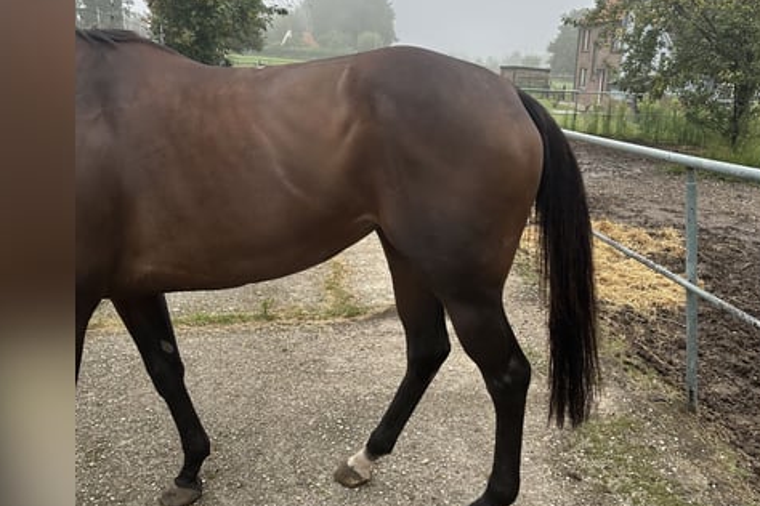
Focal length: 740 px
How far does the brown horse at (316, 199) lie from the point of view of this shot (m)? Roughly is fine. Number only.
=> 2.3
